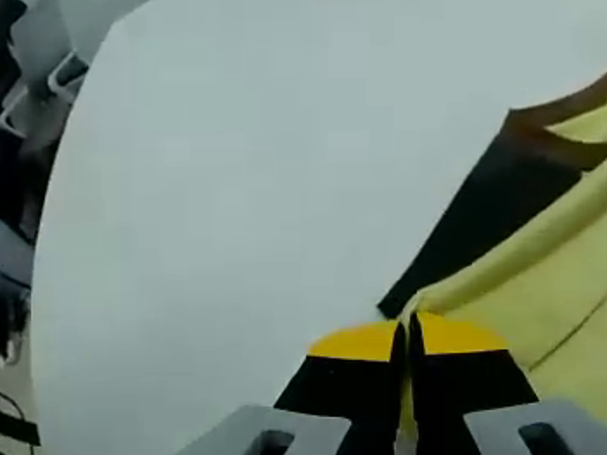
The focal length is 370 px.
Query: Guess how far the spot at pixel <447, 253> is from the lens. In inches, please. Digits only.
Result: 5.9
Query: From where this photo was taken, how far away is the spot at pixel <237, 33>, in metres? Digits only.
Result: 0.360
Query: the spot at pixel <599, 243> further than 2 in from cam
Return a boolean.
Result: true
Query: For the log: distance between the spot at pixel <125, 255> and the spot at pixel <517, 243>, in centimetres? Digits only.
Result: 23.5
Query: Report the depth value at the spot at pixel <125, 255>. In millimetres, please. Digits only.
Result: 236
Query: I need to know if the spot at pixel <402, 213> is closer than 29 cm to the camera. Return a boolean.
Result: true
